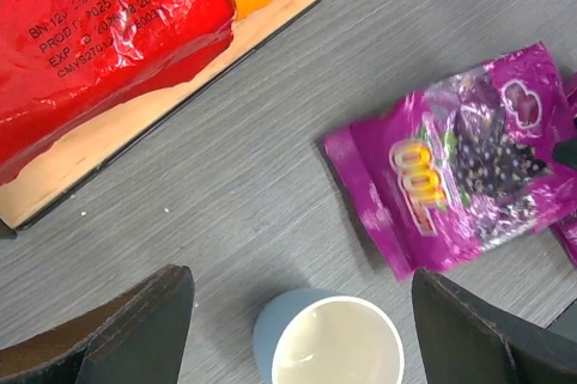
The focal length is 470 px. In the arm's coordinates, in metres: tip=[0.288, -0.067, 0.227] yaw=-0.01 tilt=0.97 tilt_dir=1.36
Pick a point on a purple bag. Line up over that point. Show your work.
Purple bag: at (449, 176)
Where the gripper would land: (222, 258)
Gap right in the image ≈ 0.153 m
Gap up in the image ≈ 0.060 m
Image right, in the arm's axes = (cos(yaw), sin(yaw)) = (cos(-0.01), sin(-0.01)) = (1.000, -0.010)
Image up, in the arm's axes = (-sin(yaw), cos(yaw)) = (0.010, 1.000)
Move = gap right × image right + gap up × image up = 0.153 × (1.000, -0.010) + 0.060 × (0.010, 1.000) = (0.154, 0.058) m
Goal = tip + move = (0.288, -0.067) + (0.154, 0.058) = (0.442, -0.009) m
Length of the move = √(0.154² + 0.058²) = 0.165 m
Lined up before the move (within 0.02 m)? 0.165 ≥ 0.02, so no
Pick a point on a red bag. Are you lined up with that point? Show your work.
Red bag: at (55, 24)
Where the gripper would land: (222, 258)
Gap right in the image ≈ -0.070 m
Gap up in the image ≈ 0.067 m
Image right, in the arm's axes = (cos(yaw), sin(yaw)) = (cos(-0.01), sin(-0.01)) = (1.000, -0.010)
Image up, in the arm's axes = (-sin(yaw), cos(yaw)) = (0.010, 1.000)
Move = gap right × image right + gap up × image up = -0.070 × (1.000, -0.010) + 0.067 × (0.010, 1.000) = (-0.069, 0.068) m
Goal = tip + move = (0.288, -0.067) + (-0.069, 0.068) = (0.219, 0.001) m
Length of the move = √((-0.069)² + 0.068²) = 0.097 m
Lined up (within 0.02 m)? 0.097 ≥ 0.02, so no
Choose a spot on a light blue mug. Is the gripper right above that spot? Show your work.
Light blue mug: at (327, 346)
Where the gripper would land: (222, 258)
Gap right in the image ≈ 0.081 m
Gap up in the image ≈ -0.068 m
Image right, in the arm's axes = (cos(yaw), sin(yaw)) = (cos(-0.01), sin(-0.01)) = (1.000, -0.010)
Image up, in the arm's axes = (-sin(yaw), cos(yaw)) = (0.010, 1.000)
Move = gap right × image right + gap up × image up = 0.081 × (1.000, -0.010) + (-0.068) × (0.010, 1.000) = (0.080, -0.069) m
Goal = tip + move = (0.288, -0.067) + (0.080, -0.069) = (0.368, -0.136) m
Length of the move = √(0.080² + (-0.069)²) = 0.106 m
Lined up (within 0.02 m)? 0.106 ≥ 0.02, so no
